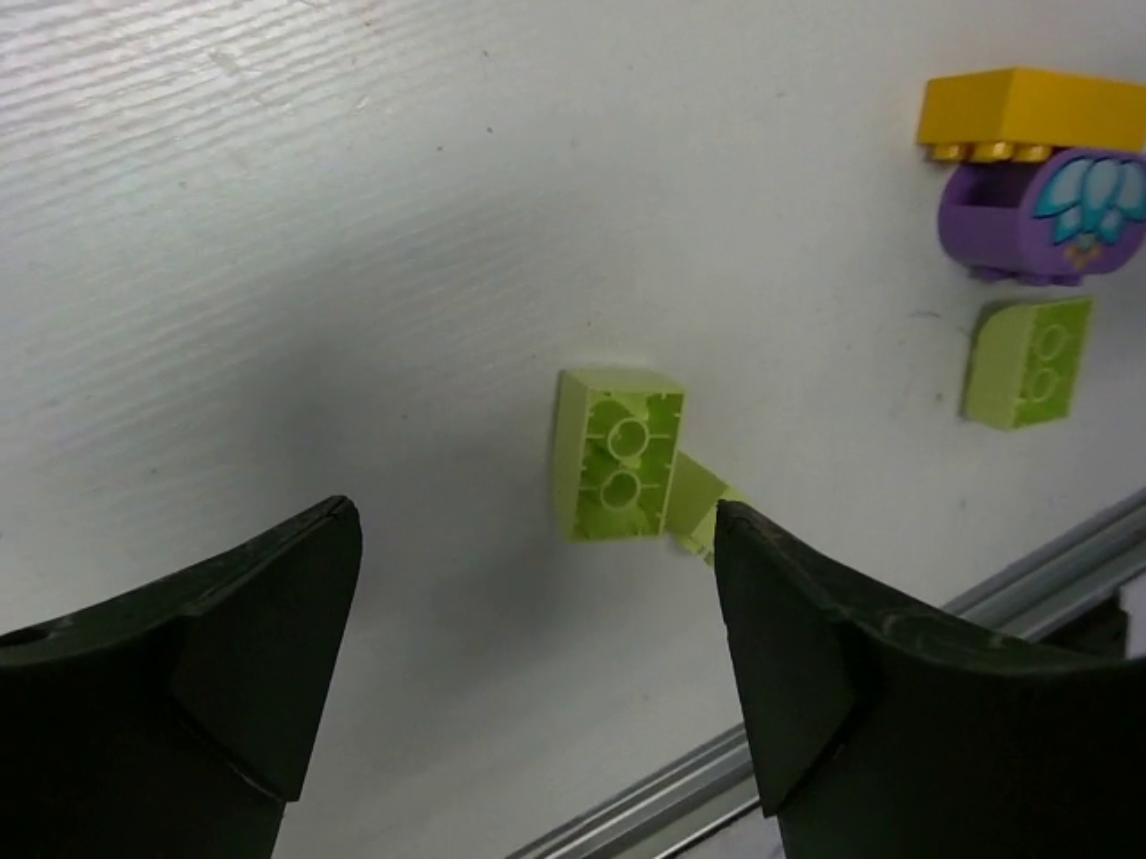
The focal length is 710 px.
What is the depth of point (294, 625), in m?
0.11
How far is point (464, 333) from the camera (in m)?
0.20
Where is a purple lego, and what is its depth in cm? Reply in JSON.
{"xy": [1057, 222], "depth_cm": 21.8}
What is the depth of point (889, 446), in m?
0.27
